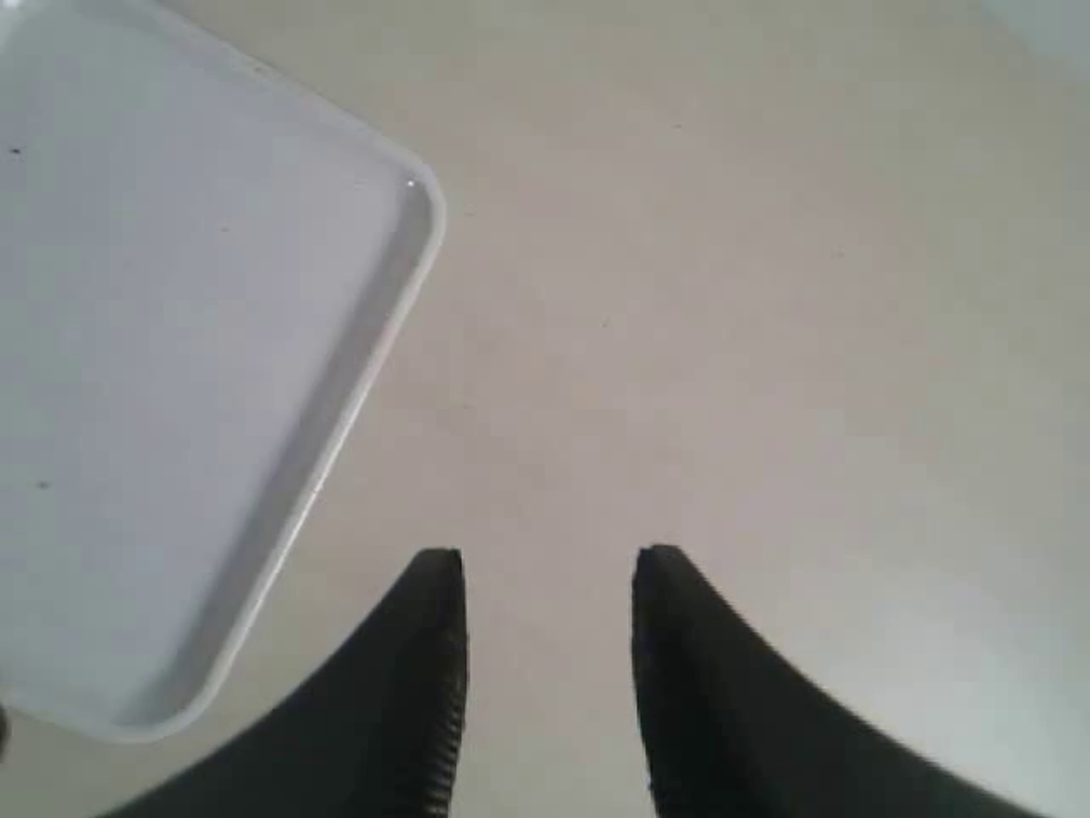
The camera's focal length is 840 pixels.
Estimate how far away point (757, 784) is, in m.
0.06
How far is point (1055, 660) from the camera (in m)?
0.47
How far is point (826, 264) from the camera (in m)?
0.43
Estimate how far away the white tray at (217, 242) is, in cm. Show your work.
Actual size ≈ 25.2 cm
Edges: (222, 43), (222, 677)
Apparent size = 677 − 43 = 634 px
Distance from the camera = focal length × actual size ÷ apparent size = 840 × 25.2 ÷ 634 = 33.4 cm
